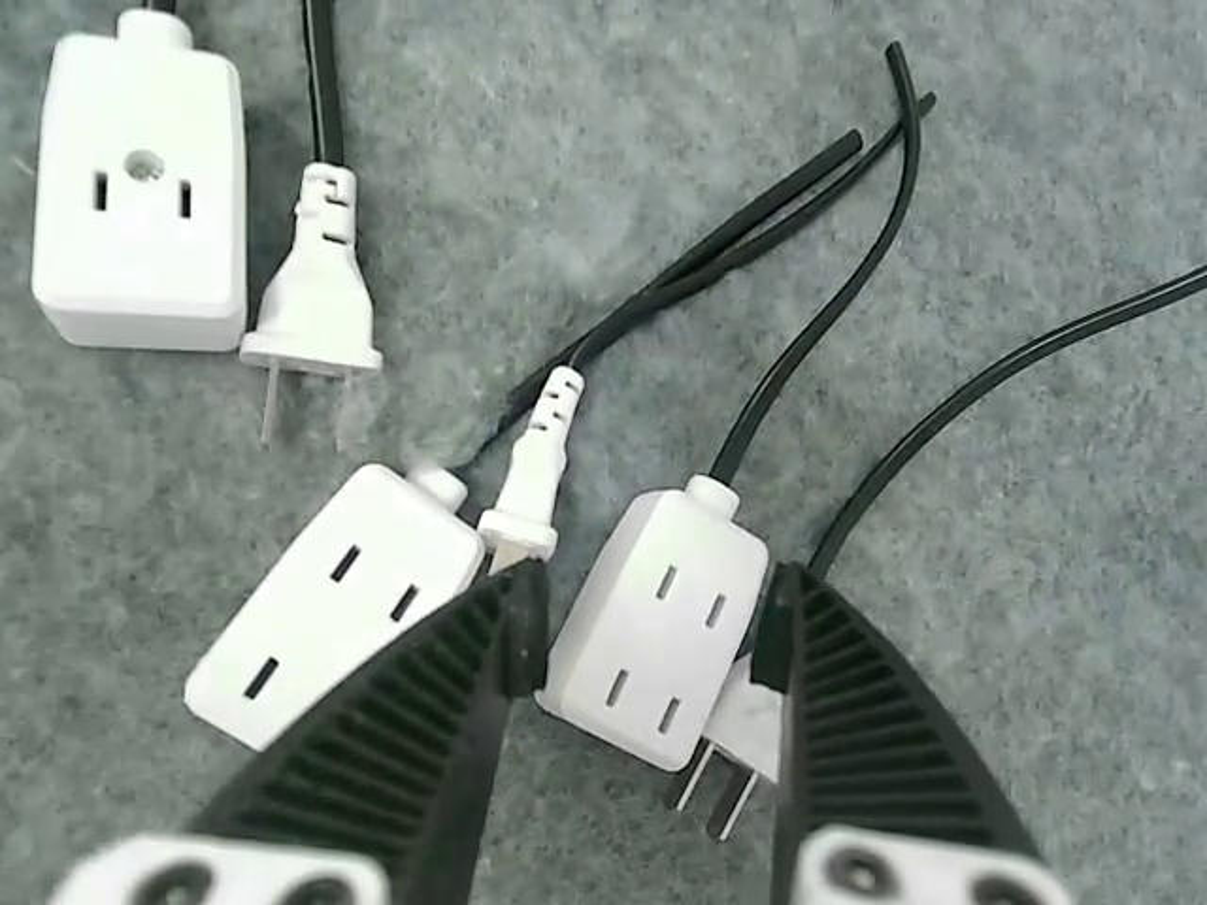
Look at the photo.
What size is the white socket along its longest edge?
1: 79 mm 2: 55 mm
2
Depth to the loose two-prong plug, please.
1: 147 mm 2: 214 mm 3: 312 mm
1
Looking at this photo, what's the depth of the white socket?
1: 258 mm 2: 97 mm 3: 158 mm
3
How wide is the white socket, so I know how far to open the claw?
1: 32 mm 2: 64 mm
1
